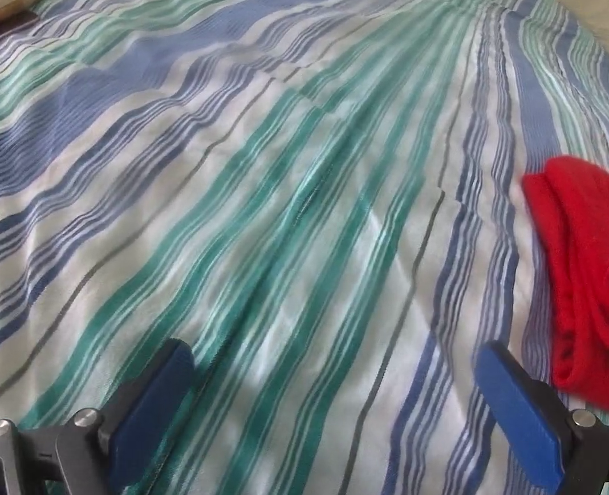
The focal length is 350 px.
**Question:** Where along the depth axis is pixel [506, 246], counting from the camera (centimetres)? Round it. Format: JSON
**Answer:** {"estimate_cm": 18}

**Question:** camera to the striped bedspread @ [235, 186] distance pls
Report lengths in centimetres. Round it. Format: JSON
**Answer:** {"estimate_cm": 16}

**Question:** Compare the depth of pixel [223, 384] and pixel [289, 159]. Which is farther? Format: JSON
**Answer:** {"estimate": "pixel [289, 159]"}

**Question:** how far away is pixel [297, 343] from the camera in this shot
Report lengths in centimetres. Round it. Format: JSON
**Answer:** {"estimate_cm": 12}

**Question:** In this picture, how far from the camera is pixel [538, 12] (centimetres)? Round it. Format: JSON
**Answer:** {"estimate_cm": 84}

